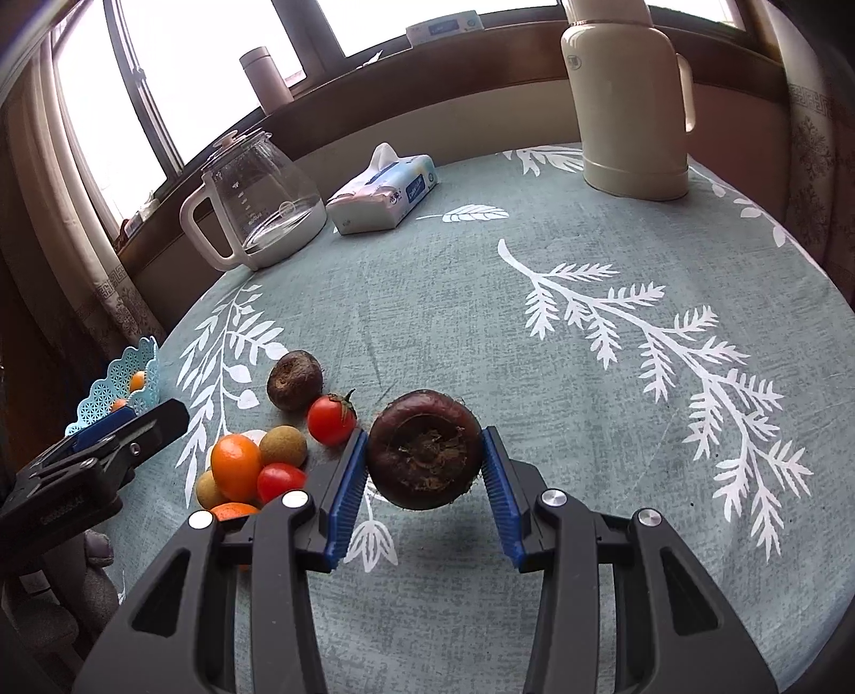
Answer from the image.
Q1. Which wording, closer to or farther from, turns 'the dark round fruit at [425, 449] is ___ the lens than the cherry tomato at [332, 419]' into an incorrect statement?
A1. Farther from

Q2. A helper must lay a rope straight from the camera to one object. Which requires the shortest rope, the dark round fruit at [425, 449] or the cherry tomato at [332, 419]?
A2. The dark round fruit

